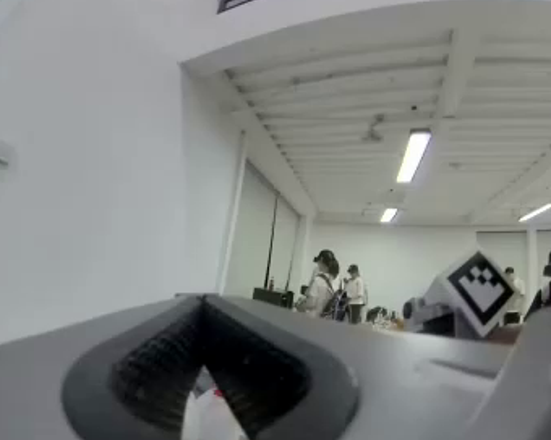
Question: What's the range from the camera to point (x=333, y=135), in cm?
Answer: Depth: 284.2 centimeters.

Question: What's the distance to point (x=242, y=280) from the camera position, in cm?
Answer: Around 304.0 centimeters.

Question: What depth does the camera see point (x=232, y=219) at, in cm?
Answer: It's about 238.1 centimeters away.

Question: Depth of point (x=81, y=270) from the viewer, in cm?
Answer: Somewhere near 96.7 centimeters.

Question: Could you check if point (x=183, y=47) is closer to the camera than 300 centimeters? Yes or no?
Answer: Yes

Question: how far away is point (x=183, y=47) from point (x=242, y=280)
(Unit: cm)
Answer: They're about 262.4 centimeters apart.

